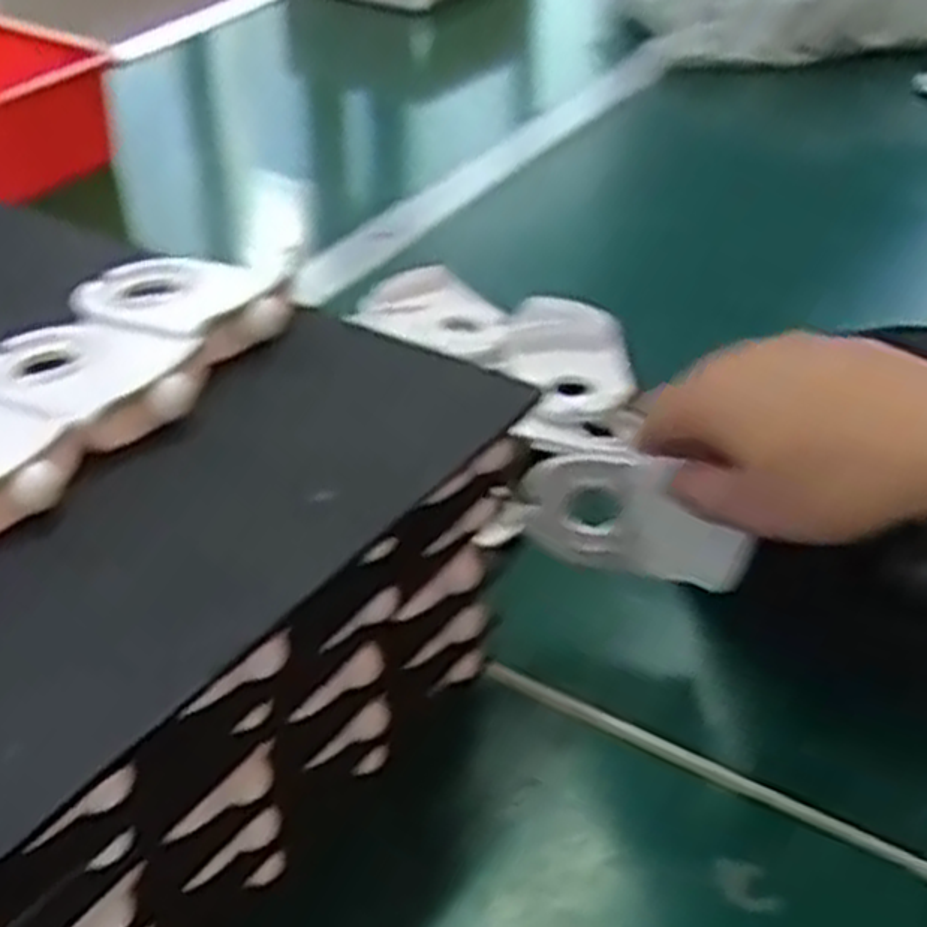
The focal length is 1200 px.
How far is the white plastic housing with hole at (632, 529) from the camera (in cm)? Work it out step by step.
Edge pixels: (520, 490), (756, 540)
True size ≈ 9.5 cm
Apparent size = sqrt((756 - 520)^2 + (540 - 490)^2) = 241 px
Distance from the camera = focal length * true size / apparent size = 1200 * 9.5 / 241 = 47.3 cm
